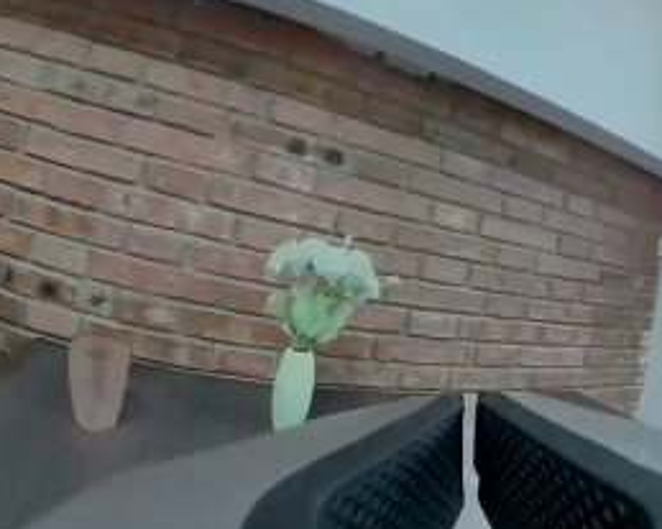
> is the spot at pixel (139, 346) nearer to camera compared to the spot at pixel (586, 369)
Yes
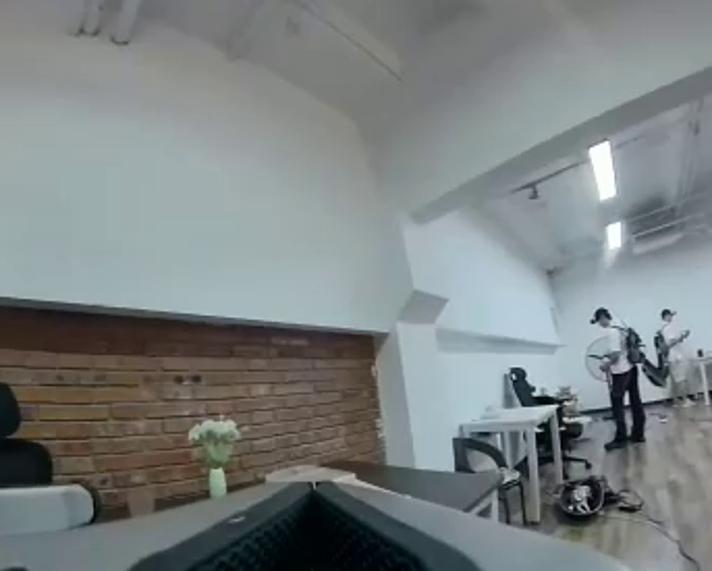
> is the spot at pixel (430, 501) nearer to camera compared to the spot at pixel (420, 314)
Yes
